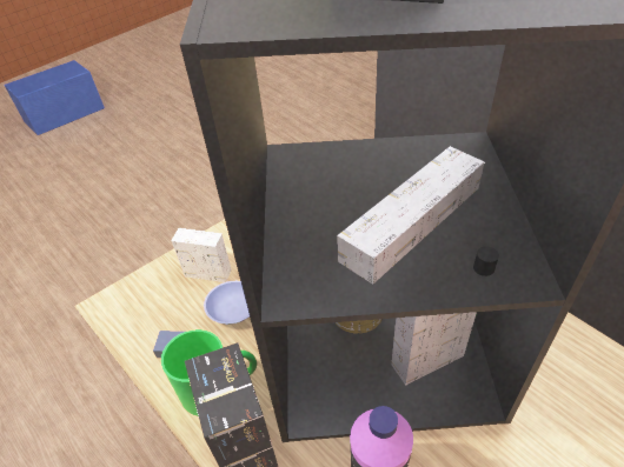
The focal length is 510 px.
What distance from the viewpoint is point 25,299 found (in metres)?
1.908

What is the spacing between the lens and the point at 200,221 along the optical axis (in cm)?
215.6

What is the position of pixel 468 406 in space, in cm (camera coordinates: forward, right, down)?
(65.0, 20.8, 23.1)

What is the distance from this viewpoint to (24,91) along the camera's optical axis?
8.475ft

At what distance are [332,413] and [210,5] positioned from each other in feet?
1.675

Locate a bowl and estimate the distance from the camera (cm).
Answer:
(226, 304), 81.0 cm

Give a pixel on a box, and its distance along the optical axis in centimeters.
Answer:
[232, 418], 49.8 centimeters

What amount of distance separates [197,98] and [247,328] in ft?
1.710

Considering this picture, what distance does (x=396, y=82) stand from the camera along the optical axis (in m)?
1.032

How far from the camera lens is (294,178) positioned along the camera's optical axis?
0.611 m

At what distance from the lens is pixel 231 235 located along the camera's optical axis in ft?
1.263

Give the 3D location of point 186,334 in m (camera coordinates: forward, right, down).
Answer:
(0.666, -0.162, 0.133)

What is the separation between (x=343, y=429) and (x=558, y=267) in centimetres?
34.1

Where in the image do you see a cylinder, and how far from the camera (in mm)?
(485, 261), 471 mm

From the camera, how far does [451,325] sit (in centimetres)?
62.4

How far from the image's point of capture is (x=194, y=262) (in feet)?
2.718
